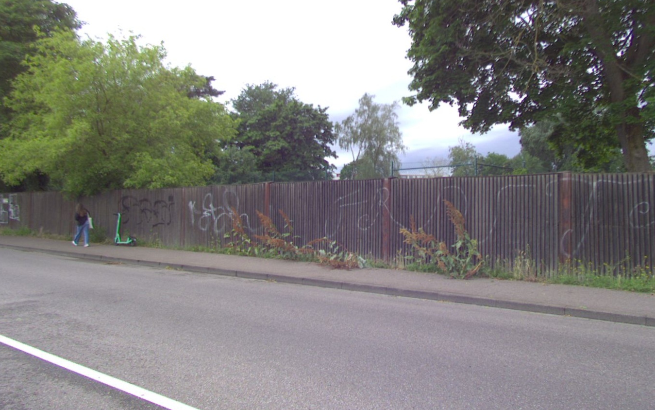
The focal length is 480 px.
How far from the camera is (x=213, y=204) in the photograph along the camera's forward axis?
15448 mm

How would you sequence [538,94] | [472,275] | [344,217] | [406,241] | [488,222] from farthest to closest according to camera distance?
1. [538,94]
2. [344,217]
3. [406,241]
4. [488,222]
5. [472,275]

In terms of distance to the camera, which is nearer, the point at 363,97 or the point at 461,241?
the point at 461,241

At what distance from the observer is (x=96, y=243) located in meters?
18.9

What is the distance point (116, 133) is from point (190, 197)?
4.11m

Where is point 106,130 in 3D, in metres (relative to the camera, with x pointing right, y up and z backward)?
(-8.56, 2.82, -18.99)

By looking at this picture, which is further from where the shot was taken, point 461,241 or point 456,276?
point 461,241

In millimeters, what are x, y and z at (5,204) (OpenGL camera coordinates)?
(-16699, 34, -25603)

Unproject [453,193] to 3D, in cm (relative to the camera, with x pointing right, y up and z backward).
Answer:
(276, 25, -1052)

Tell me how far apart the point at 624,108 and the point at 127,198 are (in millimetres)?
17480

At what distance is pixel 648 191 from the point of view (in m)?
8.28

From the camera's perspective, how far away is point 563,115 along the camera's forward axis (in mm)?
18165

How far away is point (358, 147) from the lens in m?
79.6

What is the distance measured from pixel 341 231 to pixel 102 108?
11.9 metres

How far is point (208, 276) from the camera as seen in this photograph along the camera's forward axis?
37.6 feet

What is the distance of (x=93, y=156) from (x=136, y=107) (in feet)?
10.4

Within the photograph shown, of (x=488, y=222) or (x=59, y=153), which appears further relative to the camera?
(x=59, y=153)

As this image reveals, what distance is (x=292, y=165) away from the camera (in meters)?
66.0

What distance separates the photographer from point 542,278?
9.15 m

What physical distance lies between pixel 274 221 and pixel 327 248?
1.98 metres

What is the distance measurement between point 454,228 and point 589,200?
274 centimetres

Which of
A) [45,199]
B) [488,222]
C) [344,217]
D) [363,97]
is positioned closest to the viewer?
[488,222]

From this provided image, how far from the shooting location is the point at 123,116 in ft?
68.1
